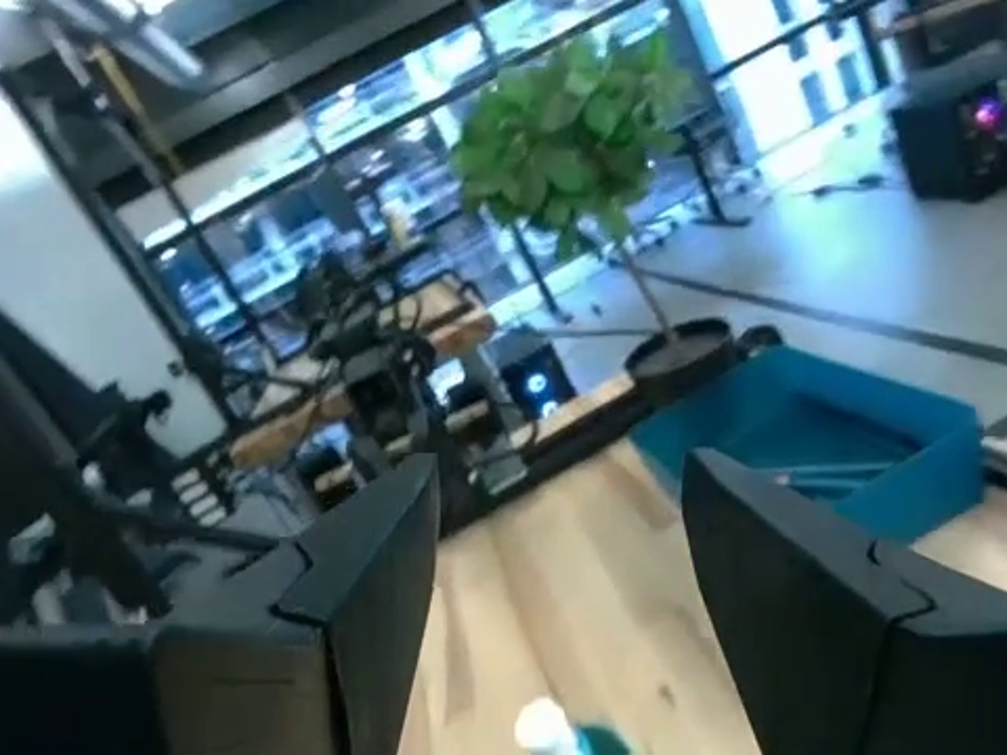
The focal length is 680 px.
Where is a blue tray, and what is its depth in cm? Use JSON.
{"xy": [861, 439], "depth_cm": 59.2}
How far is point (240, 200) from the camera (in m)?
4.453
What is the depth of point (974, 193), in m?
3.085
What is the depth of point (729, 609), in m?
0.090
